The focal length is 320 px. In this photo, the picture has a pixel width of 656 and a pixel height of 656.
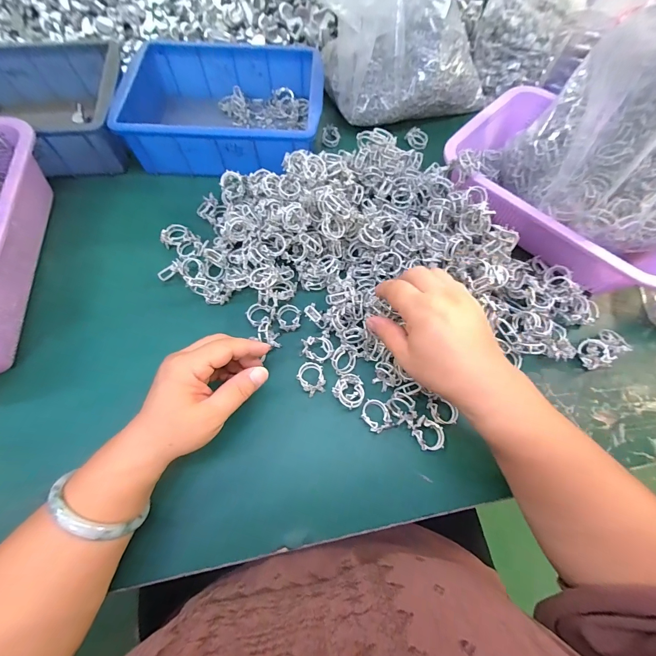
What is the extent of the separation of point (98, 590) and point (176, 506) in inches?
2.67

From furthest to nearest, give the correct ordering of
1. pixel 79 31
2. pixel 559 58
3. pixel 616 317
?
pixel 79 31 → pixel 559 58 → pixel 616 317

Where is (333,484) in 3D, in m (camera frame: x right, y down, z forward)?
(0.005, 0.142, 0.287)

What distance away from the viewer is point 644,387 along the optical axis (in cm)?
32.6

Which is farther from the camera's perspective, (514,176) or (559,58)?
(559,58)

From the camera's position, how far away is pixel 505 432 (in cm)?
22.1

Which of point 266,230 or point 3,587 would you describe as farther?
point 266,230

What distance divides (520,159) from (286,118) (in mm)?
321

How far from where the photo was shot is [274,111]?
1.550 feet

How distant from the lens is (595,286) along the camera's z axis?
1.142 feet

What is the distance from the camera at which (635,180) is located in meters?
0.31

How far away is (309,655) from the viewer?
16.3 cm

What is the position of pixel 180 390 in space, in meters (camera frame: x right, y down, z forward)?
(-0.109, 0.046, 0.234)

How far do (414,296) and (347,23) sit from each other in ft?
1.54

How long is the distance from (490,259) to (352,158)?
19.1 centimetres

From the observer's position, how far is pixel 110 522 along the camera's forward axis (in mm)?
224

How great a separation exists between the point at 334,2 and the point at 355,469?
2.097 ft

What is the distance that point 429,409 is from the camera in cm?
30.8

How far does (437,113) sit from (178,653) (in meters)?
0.62

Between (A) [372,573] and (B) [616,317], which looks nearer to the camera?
(A) [372,573]

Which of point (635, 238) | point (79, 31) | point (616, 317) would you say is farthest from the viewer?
point (79, 31)

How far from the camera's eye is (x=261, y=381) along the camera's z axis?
263 mm

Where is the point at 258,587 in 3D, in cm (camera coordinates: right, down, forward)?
(-4.9, 18.3, 22.3)
